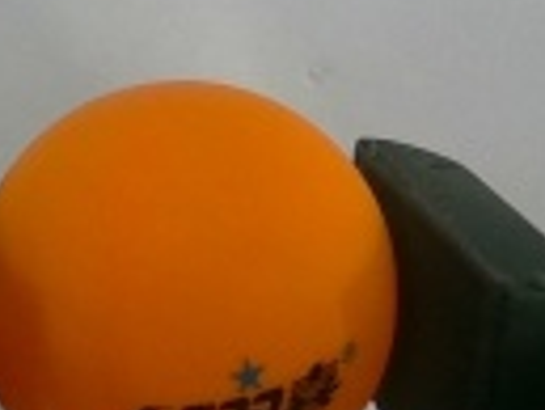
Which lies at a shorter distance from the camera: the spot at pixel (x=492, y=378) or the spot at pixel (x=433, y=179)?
spot at pixel (x=492, y=378)
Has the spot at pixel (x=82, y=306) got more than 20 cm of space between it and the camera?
No.
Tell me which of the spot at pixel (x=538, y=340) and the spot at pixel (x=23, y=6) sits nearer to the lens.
spot at pixel (x=538, y=340)
